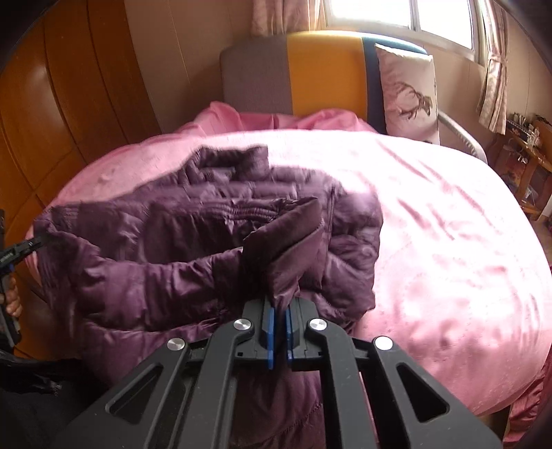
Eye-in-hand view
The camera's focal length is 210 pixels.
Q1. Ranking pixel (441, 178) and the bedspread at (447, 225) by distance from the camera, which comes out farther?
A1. pixel (441, 178)

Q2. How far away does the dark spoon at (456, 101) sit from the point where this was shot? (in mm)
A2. no dark spoon in this image

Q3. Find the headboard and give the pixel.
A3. (324, 68)

